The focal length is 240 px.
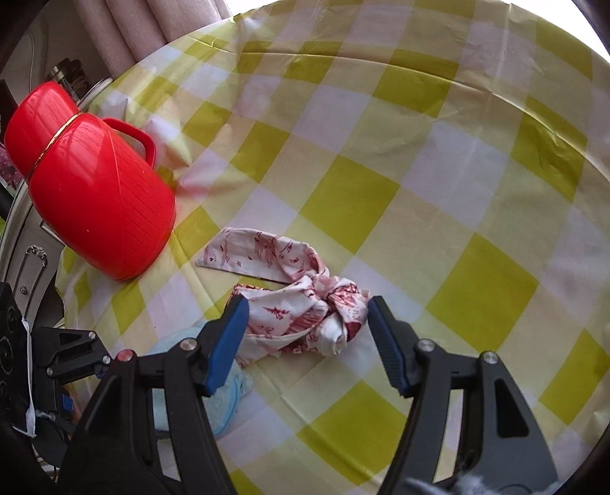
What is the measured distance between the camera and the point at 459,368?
63mm

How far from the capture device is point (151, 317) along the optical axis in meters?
0.174

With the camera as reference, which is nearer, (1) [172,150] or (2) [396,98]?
(2) [396,98]

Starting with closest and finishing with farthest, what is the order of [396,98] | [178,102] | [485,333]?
[485,333], [396,98], [178,102]

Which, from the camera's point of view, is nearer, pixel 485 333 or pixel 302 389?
pixel 485 333

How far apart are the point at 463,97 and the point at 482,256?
0.107m

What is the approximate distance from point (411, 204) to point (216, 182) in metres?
0.192

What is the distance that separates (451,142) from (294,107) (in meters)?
0.144

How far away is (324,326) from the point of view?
10.9 centimetres

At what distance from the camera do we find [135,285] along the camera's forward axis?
0.658 feet

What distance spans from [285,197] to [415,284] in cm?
11.9

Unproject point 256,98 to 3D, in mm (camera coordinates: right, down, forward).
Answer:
(-60, -158, 231)

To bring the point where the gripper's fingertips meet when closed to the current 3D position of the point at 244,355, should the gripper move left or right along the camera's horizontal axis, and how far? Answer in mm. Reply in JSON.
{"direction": "left", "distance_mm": 40}

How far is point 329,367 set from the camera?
0.124 metres

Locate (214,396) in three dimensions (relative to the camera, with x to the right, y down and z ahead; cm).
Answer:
(-5.7, 9.6, 10.9)

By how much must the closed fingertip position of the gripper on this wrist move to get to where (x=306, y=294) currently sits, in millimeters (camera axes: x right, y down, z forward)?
(-2, -7, -11)

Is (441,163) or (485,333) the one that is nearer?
(485,333)

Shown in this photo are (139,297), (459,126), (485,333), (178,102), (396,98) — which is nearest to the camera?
(485,333)

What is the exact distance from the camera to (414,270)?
0.419 feet

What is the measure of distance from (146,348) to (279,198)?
18.5 cm

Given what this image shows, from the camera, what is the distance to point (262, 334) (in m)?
0.122

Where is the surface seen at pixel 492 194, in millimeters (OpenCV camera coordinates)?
(109, -25, 107)

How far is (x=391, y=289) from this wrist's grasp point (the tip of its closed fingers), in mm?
49

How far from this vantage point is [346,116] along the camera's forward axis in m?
0.168

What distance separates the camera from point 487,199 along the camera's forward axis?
10.9 cm

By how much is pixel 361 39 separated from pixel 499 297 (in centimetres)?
23.1

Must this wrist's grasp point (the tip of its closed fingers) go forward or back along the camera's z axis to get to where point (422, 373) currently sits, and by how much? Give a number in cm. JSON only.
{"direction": "back", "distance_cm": 6.6}
